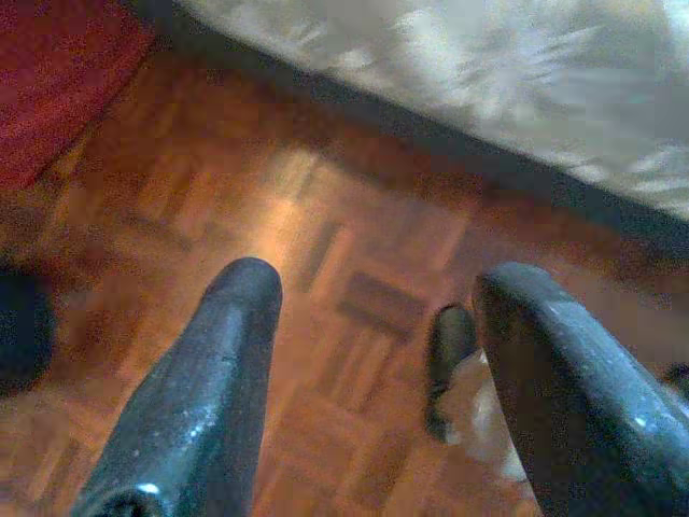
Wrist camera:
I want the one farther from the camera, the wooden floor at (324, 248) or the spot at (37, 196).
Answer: spot at (37, 196)
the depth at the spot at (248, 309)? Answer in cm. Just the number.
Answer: 7.7
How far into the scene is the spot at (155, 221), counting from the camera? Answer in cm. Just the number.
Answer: 75.9
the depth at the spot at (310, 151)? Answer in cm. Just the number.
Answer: 71.9
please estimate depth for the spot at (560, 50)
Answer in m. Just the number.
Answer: 0.313
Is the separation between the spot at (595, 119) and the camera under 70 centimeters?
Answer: Yes
